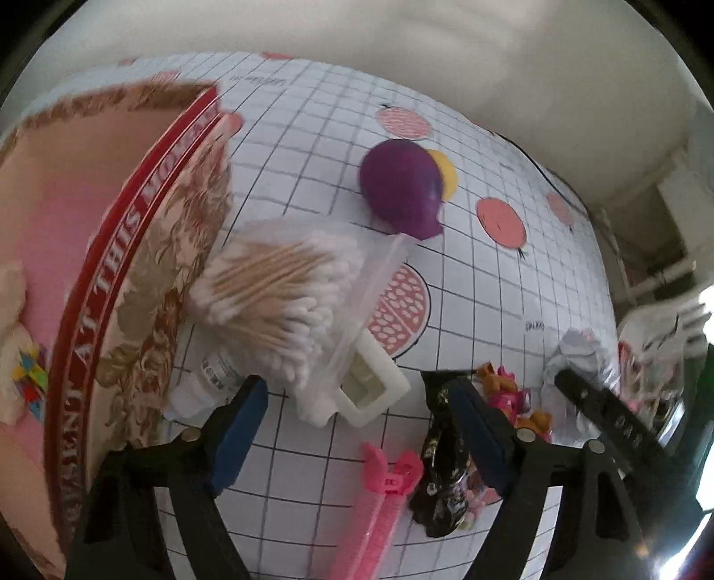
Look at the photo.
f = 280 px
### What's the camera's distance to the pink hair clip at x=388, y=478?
about 115 mm

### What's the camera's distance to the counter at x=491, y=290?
about 202 mm

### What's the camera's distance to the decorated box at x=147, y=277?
about 79 mm

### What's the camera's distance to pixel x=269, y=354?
about 109 mm

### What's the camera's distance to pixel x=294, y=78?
about 229 mm

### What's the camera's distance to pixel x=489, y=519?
about 141 mm

